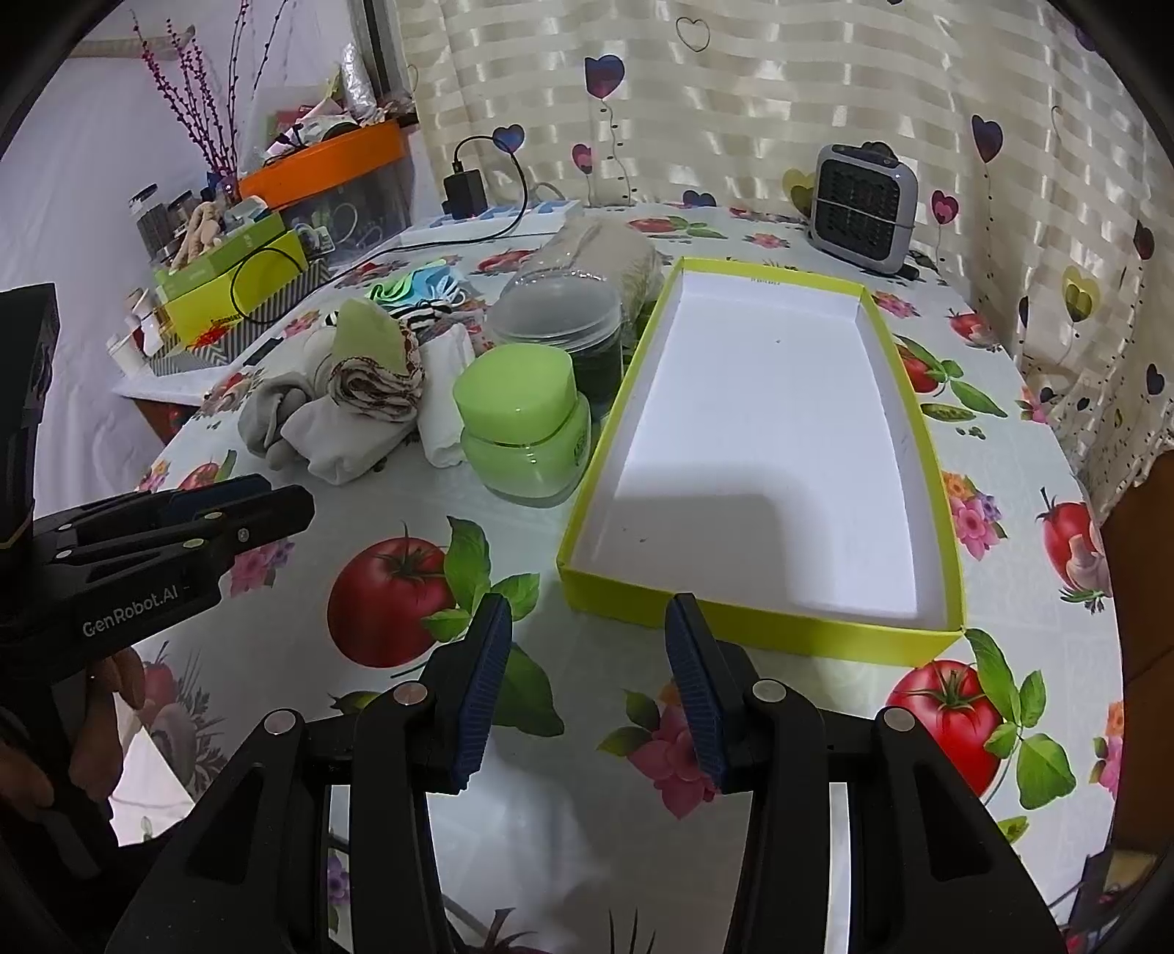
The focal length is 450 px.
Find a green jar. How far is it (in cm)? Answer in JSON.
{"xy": [523, 412], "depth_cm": 16.8}
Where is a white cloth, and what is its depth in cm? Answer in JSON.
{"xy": [446, 356], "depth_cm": 25.5}
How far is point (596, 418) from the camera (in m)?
0.24
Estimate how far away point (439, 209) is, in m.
0.65
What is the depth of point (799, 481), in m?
0.20
